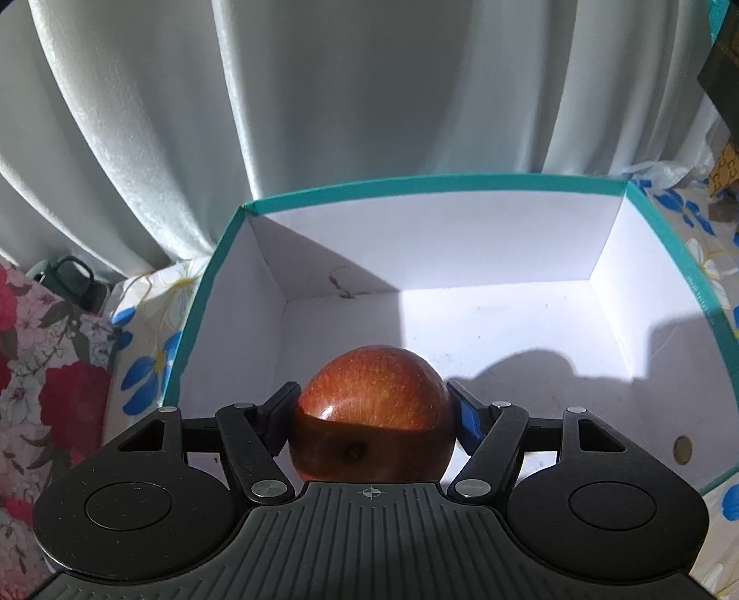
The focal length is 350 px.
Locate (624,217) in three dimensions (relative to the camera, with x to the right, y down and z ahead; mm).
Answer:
(192, -66, 201)

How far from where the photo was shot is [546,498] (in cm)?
5.5

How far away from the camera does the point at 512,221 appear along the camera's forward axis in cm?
22.6

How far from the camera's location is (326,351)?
26.6 centimetres

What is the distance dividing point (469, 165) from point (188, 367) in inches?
13.61

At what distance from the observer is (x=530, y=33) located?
0.746 ft

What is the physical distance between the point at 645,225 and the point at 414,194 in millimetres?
167

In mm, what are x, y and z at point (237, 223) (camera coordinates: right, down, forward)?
(-88, -54, 216)

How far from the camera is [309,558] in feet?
0.144

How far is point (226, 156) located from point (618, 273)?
1.147ft

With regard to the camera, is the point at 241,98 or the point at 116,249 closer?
the point at 241,98

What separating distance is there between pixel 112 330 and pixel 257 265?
0.668 feet

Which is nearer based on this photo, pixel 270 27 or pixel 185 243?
pixel 270 27

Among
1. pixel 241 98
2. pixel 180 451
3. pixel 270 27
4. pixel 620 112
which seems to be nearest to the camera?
pixel 180 451

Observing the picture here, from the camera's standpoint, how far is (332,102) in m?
0.263

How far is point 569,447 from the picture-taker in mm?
70

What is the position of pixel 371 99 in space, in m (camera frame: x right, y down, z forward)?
(0.002, -0.185, 0.274)

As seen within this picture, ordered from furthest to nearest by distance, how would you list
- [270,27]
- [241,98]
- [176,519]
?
[241,98] > [270,27] > [176,519]

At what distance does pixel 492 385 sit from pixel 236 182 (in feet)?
0.931

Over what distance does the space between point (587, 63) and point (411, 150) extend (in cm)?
23.2

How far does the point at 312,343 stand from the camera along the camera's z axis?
0.890 ft

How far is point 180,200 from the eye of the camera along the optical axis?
0.937ft

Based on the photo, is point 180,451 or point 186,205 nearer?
point 180,451
